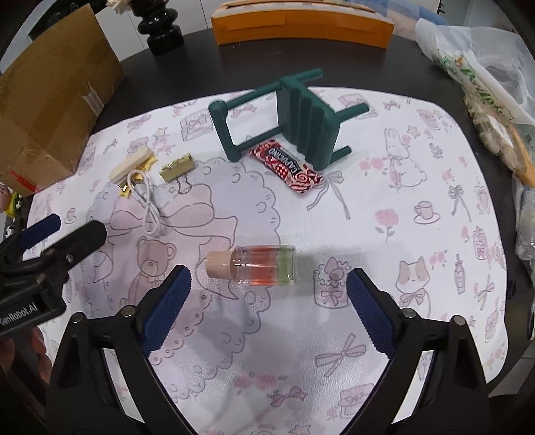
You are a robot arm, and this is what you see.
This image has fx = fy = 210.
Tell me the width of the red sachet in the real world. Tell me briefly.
2.3cm or so.

